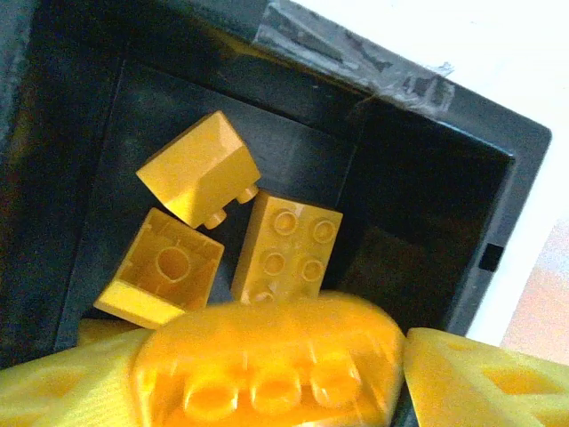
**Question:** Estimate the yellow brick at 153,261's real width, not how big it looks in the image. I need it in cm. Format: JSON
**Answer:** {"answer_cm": 3.3}

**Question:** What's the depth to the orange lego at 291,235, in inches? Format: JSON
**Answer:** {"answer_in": 5.4}

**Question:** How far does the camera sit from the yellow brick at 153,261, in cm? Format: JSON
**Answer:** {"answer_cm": 12.7}

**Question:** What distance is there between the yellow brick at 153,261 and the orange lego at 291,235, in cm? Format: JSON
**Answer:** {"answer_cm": 5.2}

